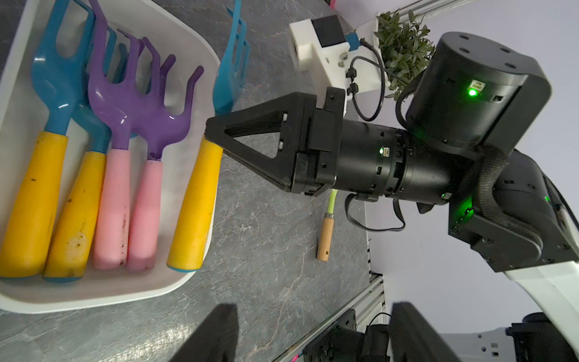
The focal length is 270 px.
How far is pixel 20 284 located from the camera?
0.20 metres

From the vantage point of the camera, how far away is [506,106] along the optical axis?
0.468 feet

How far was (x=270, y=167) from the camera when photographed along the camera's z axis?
0.608 feet

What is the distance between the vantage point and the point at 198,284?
1.115ft

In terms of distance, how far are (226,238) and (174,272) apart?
0.11 meters

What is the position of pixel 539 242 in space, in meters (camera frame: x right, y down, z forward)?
(0.159, 0.036, 0.159)

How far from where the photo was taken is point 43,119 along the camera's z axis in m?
0.24

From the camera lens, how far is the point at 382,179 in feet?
0.61

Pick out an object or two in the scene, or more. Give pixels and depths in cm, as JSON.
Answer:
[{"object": "tub", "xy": [70, 301], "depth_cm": 19.8}]

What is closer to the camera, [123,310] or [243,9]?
[123,310]

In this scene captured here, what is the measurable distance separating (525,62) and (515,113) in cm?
2.7

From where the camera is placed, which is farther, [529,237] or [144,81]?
[144,81]

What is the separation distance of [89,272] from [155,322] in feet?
0.30

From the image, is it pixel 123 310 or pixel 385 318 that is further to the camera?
pixel 385 318

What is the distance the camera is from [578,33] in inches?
21.09

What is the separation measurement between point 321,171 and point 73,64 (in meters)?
0.21

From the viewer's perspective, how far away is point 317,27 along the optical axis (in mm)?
218

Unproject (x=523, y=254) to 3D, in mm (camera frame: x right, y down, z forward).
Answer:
(157, 46, 169)
